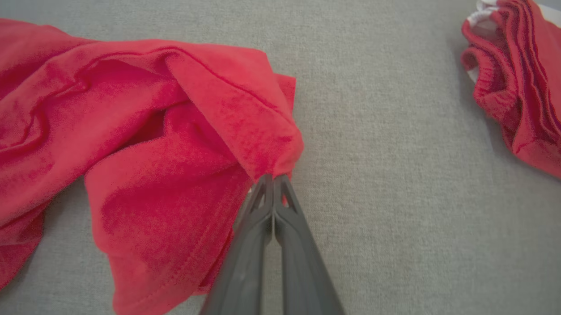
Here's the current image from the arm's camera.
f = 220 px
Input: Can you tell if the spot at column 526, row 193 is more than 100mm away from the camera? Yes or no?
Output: yes
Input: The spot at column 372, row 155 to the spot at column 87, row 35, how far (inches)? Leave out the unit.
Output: 11.0
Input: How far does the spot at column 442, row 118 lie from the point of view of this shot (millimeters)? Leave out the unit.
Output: 177
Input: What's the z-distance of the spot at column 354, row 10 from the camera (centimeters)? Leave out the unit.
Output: 22.5
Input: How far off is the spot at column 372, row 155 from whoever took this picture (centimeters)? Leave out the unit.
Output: 16.4
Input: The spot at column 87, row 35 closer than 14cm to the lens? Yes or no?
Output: no
